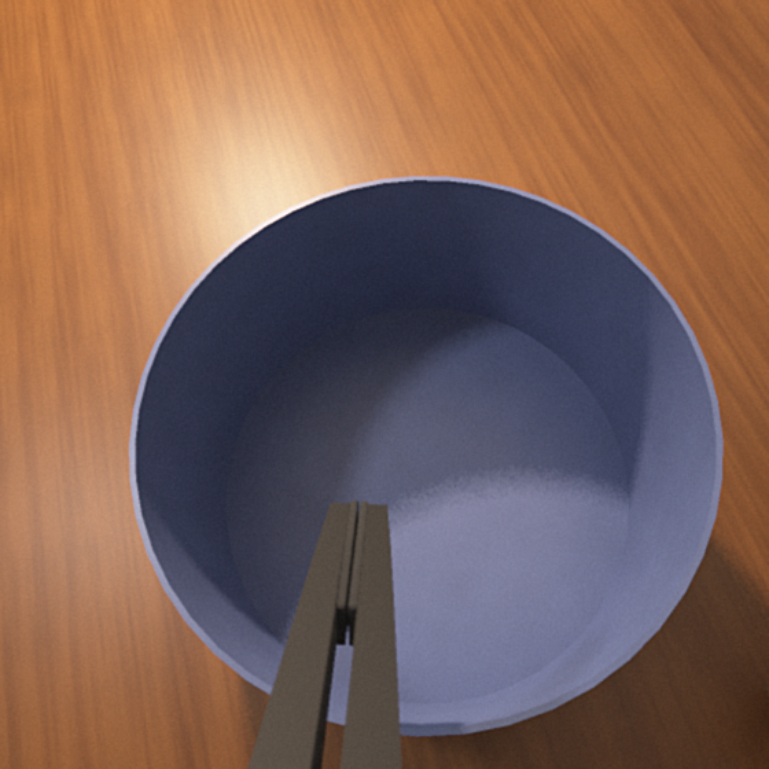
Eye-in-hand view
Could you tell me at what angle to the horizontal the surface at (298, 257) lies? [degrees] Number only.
90

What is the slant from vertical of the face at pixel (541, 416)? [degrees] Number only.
90

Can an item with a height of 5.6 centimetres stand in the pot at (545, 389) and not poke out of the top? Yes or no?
Yes.

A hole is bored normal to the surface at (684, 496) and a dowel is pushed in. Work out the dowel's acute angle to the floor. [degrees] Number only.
0

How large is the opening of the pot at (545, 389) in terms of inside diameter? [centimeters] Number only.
18.7

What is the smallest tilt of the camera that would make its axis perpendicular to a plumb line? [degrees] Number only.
66

